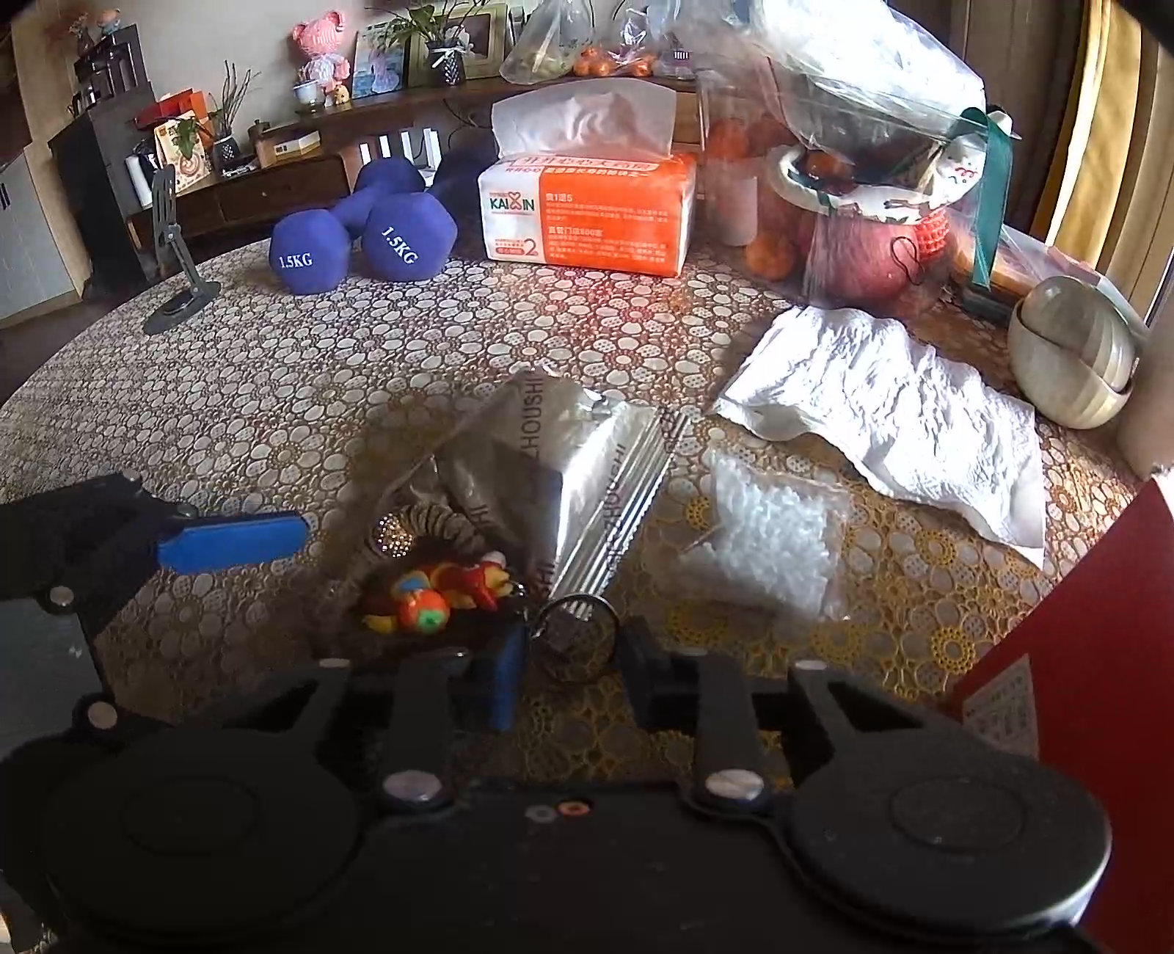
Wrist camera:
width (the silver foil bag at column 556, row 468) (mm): 69
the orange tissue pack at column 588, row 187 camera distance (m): 0.286
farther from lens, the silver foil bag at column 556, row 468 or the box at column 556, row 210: box
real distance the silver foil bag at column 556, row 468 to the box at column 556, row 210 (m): 0.216
